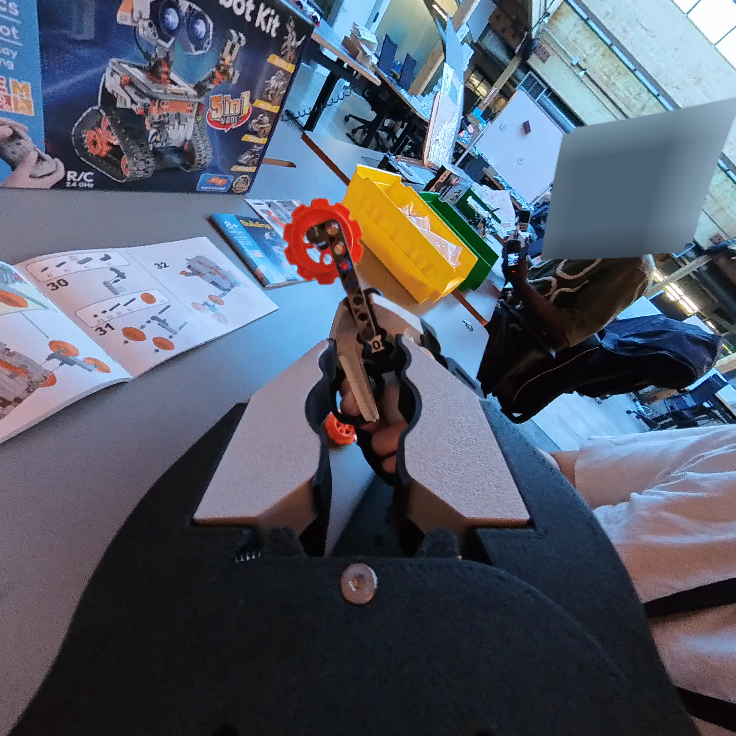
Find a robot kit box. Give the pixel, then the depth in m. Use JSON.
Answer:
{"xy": [159, 99], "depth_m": 0.298}

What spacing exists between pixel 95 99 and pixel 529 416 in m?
1.458

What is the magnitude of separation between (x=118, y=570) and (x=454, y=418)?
8.0 cm

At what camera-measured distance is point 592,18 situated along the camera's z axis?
4.376 meters

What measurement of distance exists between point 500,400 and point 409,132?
4.297 m

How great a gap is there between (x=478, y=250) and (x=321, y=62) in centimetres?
219.2

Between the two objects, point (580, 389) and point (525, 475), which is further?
point (580, 389)

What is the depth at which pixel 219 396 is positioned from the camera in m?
0.277

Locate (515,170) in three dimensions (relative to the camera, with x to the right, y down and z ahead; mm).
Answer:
(1574, -2116, 3307)

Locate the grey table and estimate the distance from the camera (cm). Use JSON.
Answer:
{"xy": [119, 458], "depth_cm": 21.1}

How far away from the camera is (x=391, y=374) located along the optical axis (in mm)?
218

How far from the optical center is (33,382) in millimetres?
194

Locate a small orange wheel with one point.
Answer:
(339, 432)

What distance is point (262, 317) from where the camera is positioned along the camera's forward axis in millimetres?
362

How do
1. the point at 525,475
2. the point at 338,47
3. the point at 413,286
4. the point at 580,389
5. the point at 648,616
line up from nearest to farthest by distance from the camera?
the point at 525,475 → the point at 648,616 → the point at 413,286 → the point at 580,389 → the point at 338,47

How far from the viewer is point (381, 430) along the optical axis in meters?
0.227

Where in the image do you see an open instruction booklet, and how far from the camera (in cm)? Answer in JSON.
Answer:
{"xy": [119, 310], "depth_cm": 26.0}

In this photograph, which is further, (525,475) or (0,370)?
(0,370)

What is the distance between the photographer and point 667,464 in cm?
30.1

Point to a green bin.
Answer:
[484,265]

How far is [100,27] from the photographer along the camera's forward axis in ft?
0.765

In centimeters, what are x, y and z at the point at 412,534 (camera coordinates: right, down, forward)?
(4.1, 15.6, 28.8)

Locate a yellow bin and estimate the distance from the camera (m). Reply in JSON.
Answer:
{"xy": [406, 243], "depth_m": 0.602}
